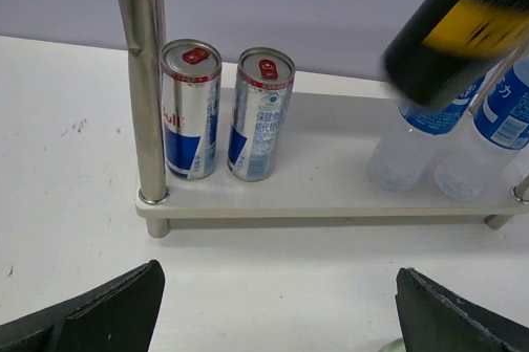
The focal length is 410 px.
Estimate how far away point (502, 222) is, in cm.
57.6
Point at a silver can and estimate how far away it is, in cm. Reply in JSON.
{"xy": [265, 82], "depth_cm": 35.3}
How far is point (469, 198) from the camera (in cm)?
51.1
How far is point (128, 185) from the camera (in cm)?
49.6
